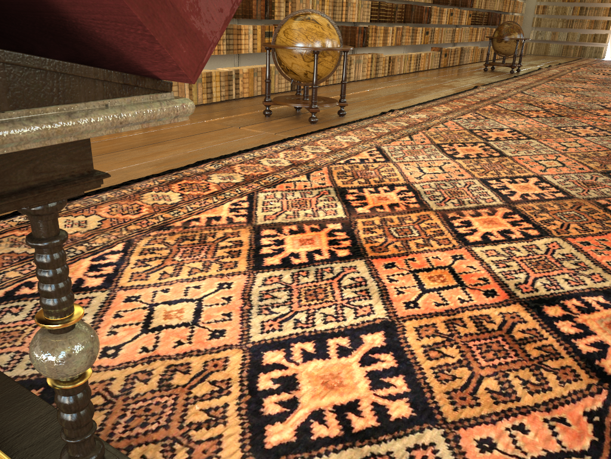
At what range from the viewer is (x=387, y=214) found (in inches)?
154

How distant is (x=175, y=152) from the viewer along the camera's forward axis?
5.48 meters

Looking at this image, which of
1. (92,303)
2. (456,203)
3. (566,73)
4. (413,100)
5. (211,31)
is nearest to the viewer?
(211,31)

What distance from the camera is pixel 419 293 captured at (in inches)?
111

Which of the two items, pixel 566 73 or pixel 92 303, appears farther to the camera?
pixel 566 73

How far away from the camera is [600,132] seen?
7284 millimetres

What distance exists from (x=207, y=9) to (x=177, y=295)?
6.16 feet

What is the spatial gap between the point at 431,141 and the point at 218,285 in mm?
4270

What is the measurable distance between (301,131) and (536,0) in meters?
24.9

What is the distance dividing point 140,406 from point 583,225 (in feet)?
11.0

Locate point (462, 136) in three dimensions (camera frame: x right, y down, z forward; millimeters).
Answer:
(1982, -1308, 6693)

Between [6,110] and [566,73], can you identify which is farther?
[566,73]

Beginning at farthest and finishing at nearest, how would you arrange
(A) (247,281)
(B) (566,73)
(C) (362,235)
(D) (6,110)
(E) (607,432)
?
(B) (566,73)
(C) (362,235)
(A) (247,281)
(E) (607,432)
(D) (6,110)

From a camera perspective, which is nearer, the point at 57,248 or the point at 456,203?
the point at 57,248

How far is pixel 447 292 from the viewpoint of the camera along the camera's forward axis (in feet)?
9.30

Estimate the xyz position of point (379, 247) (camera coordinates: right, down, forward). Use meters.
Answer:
(0.47, 0.04, 3.36)

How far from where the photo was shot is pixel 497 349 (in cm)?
236

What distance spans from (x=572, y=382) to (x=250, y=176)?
319 cm

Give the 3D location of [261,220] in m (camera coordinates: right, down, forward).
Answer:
(-0.31, -0.14, 3.72)

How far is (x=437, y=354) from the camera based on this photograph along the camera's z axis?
2.30 metres

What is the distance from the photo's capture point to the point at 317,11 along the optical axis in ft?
23.7

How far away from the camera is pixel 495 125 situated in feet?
24.6

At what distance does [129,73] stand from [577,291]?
2.70 metres
